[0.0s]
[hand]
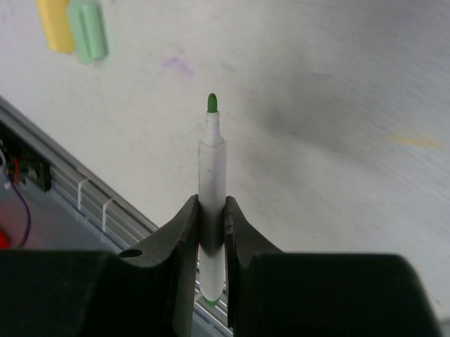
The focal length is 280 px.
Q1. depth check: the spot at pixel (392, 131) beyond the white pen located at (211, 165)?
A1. Yep.

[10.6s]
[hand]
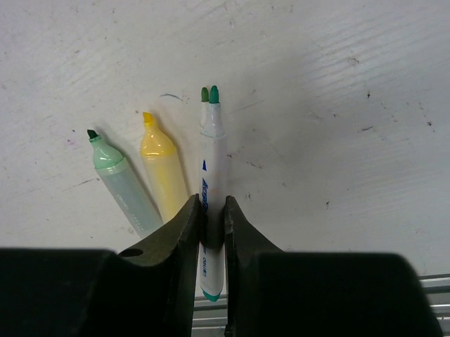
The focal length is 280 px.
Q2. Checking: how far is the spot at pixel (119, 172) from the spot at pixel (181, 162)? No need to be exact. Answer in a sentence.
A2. As the crow flies, the spot at pixel (119, 172) to the spot at pixel (181, 162) is 0.04 meters.

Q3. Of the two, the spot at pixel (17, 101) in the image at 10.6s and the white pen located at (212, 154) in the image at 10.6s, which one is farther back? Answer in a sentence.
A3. Between the spot at pixel (17, 101) in the image at 10.6s and the white pen located at (212, 154) in the image at 10.6s, the object deeper in the scene is the spot at pixel (17, 101) in the image at 10.6s.

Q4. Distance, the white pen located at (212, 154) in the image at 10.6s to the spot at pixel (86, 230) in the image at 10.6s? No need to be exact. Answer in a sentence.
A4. As the crow flies, the white pen located at (212, 154) in the image at 10.6s to the spot at pixel (86, 230) in the image at 10.6s is 0.19 meters.

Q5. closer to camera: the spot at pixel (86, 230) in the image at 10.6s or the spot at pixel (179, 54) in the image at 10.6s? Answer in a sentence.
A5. Of the spot at pixel (86, 230) in the image at 10.6s and the spot at pixel (179, 54) in the image at 10.6s, nearest the camera position is the spot at pixel (179, 54) in the image at 10.6s.

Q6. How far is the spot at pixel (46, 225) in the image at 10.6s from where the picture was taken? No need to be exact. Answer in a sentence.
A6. Along the camera's viewing axis, the spot at pixel (46, 225) in the image at 10.6s is 0.26 meters out.

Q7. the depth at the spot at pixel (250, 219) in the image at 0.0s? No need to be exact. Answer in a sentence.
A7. The camera depth at the spot at pixel (250, 219) in the image at 0.0s is 0.24 meters.

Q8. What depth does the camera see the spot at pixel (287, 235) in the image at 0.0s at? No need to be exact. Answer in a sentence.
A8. The image puts the spot at pixel (287, 235) in the image at 0.0s at a depth of 0.23 meters.

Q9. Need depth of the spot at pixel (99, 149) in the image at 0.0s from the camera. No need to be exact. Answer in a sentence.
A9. The range from the camera to the spot at pixel (99, 149) in the image at 0.0s is 0.30 meters.

